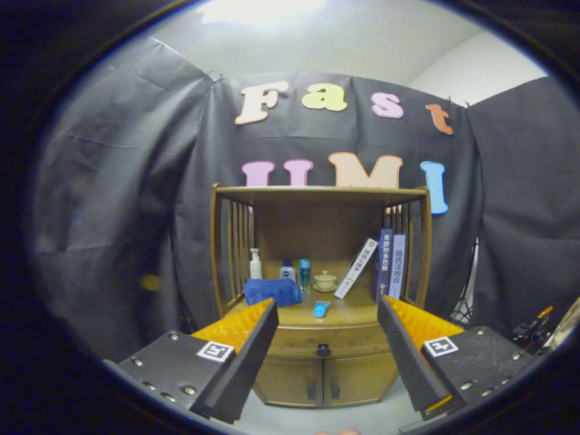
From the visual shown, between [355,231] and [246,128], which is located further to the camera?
[246,128]

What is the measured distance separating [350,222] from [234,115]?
87.4 cm

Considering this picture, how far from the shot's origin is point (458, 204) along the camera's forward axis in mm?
779

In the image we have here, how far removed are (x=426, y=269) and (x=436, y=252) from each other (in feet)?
1.781

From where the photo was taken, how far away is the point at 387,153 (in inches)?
33.09

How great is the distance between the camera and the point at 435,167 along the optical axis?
2.681ft

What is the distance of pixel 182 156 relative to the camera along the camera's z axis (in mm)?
810

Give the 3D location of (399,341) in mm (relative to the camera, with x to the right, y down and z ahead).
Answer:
(57, 81, 77)

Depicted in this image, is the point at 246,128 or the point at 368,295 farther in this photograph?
the point at 246,128

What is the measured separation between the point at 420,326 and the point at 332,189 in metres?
0.412

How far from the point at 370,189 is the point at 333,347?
1.559 feet

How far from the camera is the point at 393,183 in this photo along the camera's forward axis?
32.49 inches

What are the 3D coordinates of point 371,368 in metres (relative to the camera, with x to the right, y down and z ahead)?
(0.206, 0.510, 0.372)

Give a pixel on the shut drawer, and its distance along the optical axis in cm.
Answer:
(323, 339), 39.8 cm

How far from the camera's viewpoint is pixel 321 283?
669mm

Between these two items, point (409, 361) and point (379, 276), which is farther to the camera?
point (379, 276)

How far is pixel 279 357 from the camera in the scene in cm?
40.5

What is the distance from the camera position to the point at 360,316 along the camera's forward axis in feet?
1.483
